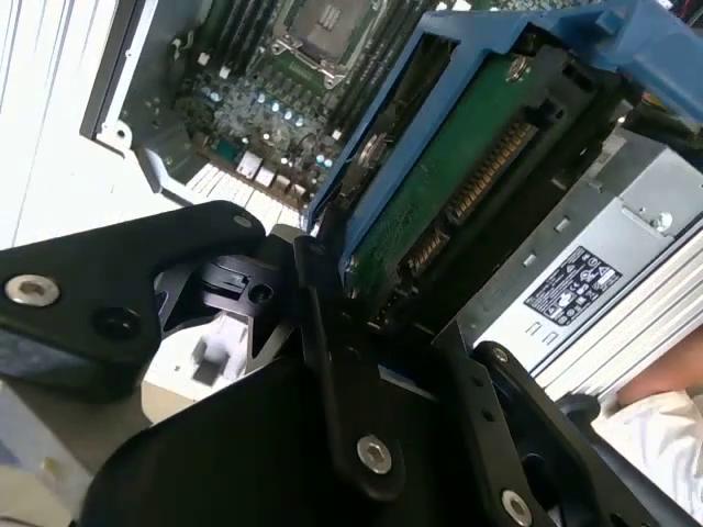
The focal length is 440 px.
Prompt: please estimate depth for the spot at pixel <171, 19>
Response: 12.8 inches

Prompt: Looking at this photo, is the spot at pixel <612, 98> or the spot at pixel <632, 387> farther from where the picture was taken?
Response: The spot at pixel <632, 387>

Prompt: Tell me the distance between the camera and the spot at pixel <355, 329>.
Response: 3.7 inches

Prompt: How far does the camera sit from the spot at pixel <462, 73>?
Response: 4.3 inches

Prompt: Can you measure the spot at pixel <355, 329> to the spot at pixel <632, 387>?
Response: 36.3 inches

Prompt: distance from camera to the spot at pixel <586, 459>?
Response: 3.6 inches

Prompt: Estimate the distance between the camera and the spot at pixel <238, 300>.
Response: 4.3 inches

